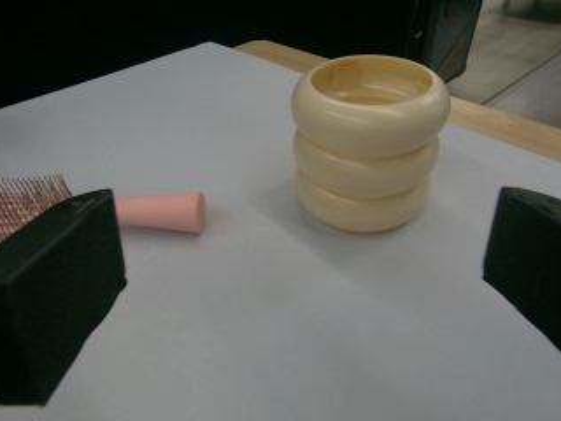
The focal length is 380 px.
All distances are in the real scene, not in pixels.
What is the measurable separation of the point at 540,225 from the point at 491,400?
155 mm

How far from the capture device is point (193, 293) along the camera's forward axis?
9.84 inches

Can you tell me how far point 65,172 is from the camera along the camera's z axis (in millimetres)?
364

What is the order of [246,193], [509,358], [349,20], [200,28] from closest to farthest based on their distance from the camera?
[509,358] < [246,193] < [200,28] < [349,20]

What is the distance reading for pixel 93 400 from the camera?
0.201m

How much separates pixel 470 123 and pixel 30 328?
0.458m

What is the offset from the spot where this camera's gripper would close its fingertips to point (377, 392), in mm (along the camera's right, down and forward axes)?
(43, 87, 84)

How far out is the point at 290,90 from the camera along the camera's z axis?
1.555ft

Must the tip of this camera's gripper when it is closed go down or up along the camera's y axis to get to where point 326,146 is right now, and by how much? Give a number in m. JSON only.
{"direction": "up", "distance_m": 0.046}

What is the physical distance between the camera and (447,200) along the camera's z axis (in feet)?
1.003

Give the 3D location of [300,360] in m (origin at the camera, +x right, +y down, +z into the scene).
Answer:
(0.011, 0.083, 0.212)

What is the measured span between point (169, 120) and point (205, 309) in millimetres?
266

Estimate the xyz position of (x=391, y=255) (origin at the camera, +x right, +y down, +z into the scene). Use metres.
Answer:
(0.077, 0.031, 0.266)

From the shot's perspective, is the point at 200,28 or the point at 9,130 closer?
the point at 9,130

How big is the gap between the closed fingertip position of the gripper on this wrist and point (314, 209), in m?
0.171

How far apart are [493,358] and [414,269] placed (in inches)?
2.71

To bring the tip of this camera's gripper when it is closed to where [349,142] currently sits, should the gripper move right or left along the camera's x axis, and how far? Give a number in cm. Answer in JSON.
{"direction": "right", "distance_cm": 3.4}

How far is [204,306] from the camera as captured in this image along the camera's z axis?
0.243 m

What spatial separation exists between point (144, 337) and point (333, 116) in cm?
17.4

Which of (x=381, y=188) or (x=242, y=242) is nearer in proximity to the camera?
(x=381, y=188)

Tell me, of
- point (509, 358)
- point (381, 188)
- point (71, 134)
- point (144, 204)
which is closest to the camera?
point (509, 358)

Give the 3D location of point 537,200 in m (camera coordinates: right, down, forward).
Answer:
(0.055, -0.002, 0.081)

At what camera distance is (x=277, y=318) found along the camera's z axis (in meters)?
0.232

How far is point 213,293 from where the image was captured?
24.9 centimetres

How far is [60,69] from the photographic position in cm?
63.7

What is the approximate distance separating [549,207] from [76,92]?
0.563 metres
